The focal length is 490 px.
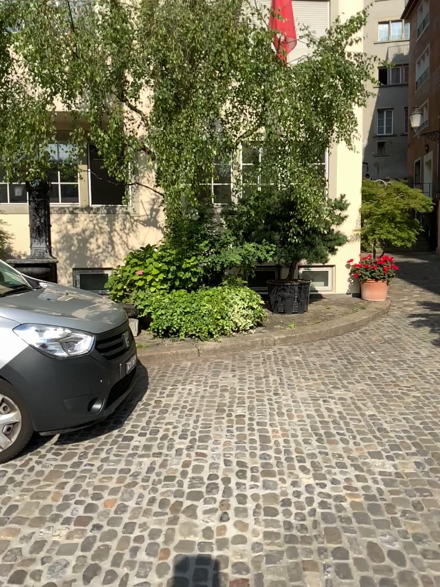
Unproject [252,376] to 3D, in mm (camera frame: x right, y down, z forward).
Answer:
(319, 862, 4984)

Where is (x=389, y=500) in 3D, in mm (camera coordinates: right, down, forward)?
(941, 1160, 2717)

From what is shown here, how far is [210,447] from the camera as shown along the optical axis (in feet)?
11.1

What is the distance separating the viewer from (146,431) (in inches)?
145

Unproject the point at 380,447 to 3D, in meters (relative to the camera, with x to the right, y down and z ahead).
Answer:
(1.09, 1.06, 3.33)

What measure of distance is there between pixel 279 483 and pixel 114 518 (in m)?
0.96

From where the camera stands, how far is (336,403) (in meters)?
4.12

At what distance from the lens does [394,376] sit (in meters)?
4.81

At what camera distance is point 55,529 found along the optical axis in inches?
97.1

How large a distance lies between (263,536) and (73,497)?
3.63 ft

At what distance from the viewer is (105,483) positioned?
114 inches

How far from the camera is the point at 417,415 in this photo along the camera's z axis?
12.7 ft

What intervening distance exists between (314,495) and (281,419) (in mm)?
1087

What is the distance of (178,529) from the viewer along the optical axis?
2.46 m

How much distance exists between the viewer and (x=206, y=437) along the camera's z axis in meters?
3.54
